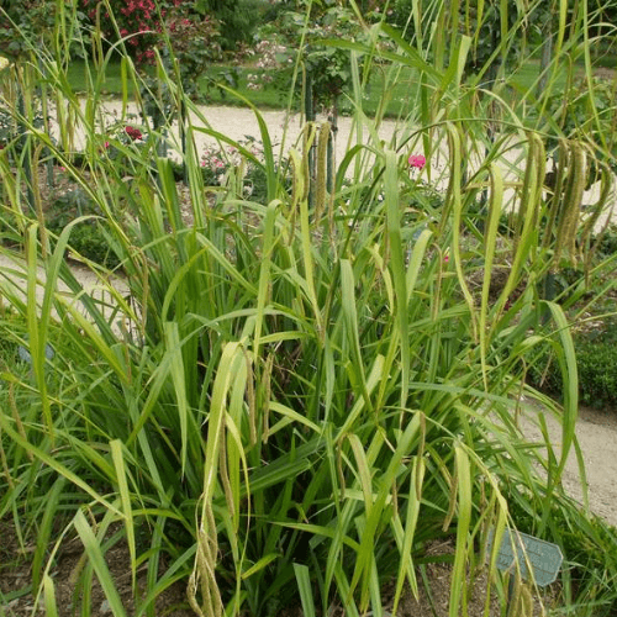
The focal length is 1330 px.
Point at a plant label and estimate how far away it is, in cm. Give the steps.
Location: (528, 555)
Edge pixels: (489, 538), (558, 569)
Apparent span = sqrt((558 - 489)**2 + (569 - 538)**2) = 76 px
Physical span ~ 14.0 cm
Distance = focal length * physical span / apparent span = 1330 * 14.0 / 76 = 245.0 cm
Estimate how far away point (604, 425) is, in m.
3.532
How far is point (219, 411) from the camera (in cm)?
220.7
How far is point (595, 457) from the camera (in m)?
3.342
